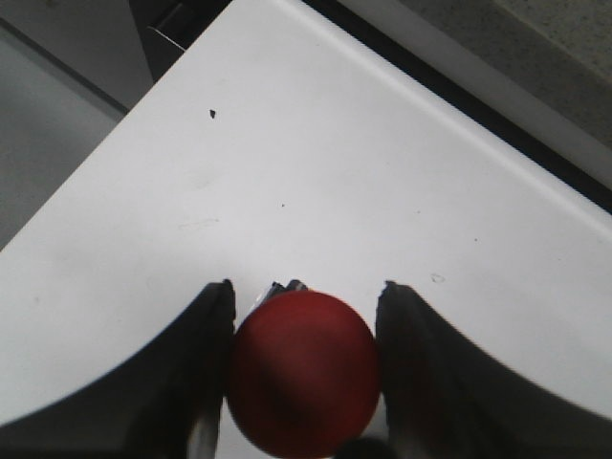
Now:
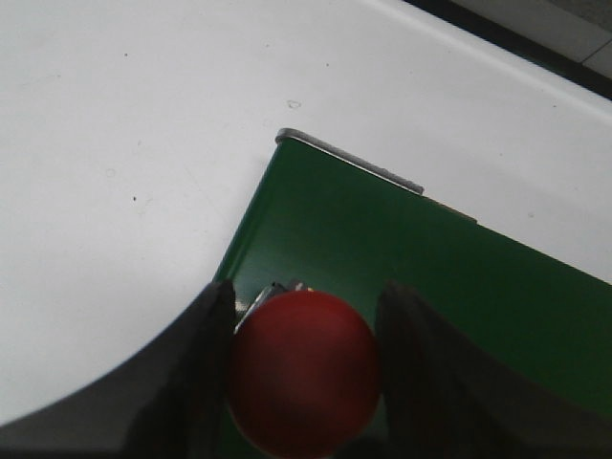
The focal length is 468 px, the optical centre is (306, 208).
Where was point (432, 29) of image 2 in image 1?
[586, 215]
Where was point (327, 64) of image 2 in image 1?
[476, 240]
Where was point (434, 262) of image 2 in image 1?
out of view
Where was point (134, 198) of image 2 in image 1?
hidden
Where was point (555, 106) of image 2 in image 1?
out of view
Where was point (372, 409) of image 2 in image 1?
on the gripper
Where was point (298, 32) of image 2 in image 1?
[451, 201]
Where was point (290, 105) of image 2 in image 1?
[435, 281]
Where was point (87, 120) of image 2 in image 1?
[238, 274]
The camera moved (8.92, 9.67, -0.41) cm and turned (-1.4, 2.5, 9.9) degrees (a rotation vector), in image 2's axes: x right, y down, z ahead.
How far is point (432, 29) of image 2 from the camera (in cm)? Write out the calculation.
Match in image 1: (586, 215)
Lens distortion: small
Corrected for the turn = (586, 215) rotated by (1.4, -2.5, -9.9) degrees = (556, 158)
Disparity in y = 158 - 29 = 129 px
Pixels from centre = 158 - 208 = -50 px
Depth = (focal length * move down - pixels from centre * move ahead) / disparity = (468 * 9.67 - (-50) * (-0.41)) / 129 = (4525.56 - 20.5) / 129 = 4505.06 / 129 = 34.9 cm
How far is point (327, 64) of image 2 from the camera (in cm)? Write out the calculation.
Match in image 1: (476, 240)
Lens distortion: small
Corrected for the turn = (476, 240) rotated by (1.4, -2.5, -9.9) degrees = (455, 201)
Disparity in y = 201 - 64 = 137 px
Pixels from centre = 201 - 208 = -7 px
Depth = (focal length * move down - pixels from centre * move ahead) / disparity = (468 * 9.67 - (-7) * (-0.41)) / 137 = (4525.56 - 2.87) / 137 = 4522.69 / 137 = 33.0 cm
